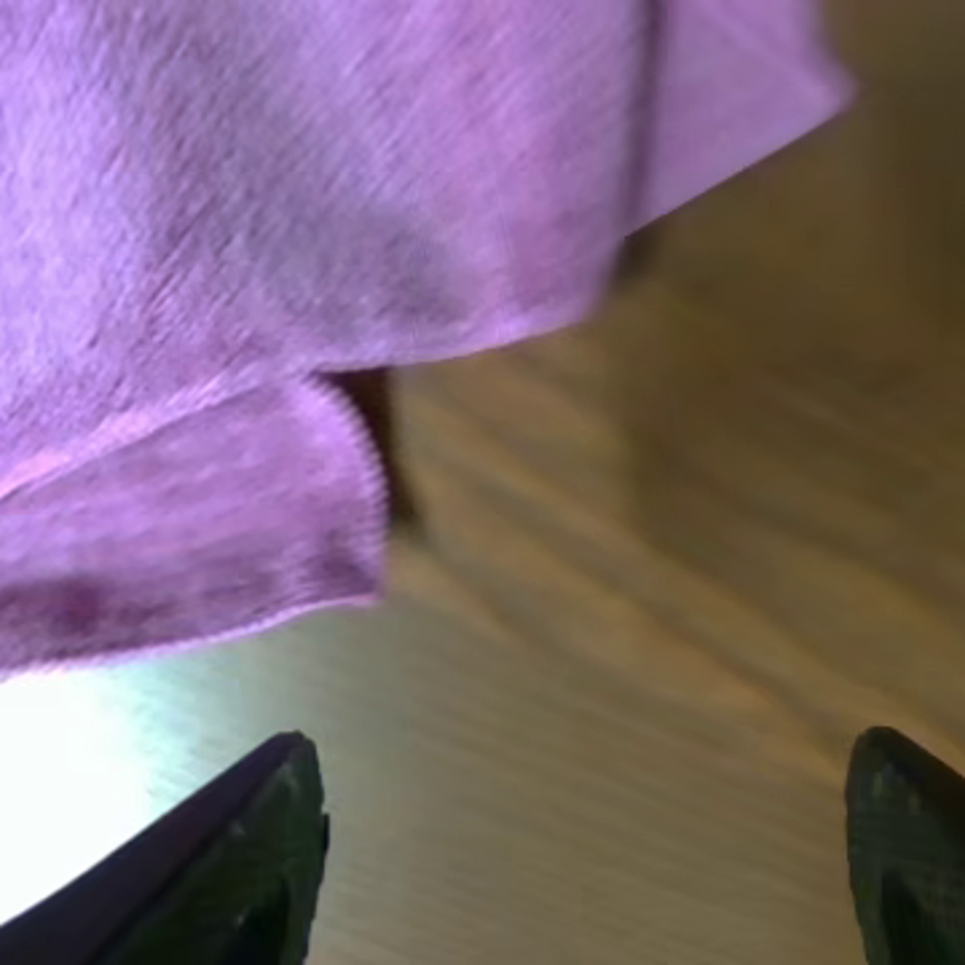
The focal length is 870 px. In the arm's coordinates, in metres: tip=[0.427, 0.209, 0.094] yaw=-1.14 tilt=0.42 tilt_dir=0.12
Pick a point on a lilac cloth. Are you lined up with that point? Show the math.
Lilac cloth: pixel (103, 215)
Going straight down, the gripper lands at: (513, 619)
Error right in the image ≈ -0.083 m
Error up in the image ≈ 0.085 m
Image right, in the arm's axes = (cos(yaw), sin(yaw)) = (cos(-1.14), sin(-1.14)) = (0.418, -0.909)
Image up, in the arm's axes = (-sin(yaw), cos(yaw)) = (0.909, 0.418)
Move = error right · image right + error up · image up = -0.083 · (0.418, -0.909) + 0.085 · (0.909, 0.418) = (0.043, 0.111) m
New position = tip + move = (0.427, 0.209) + (0.043, 0.111) = (0.470, 0.320) m
Length of the move = √(0.043² + 0.111²) = 0.119 m
Lined up (within 0.02 m)? 0.119 ≥ 0.02, so no
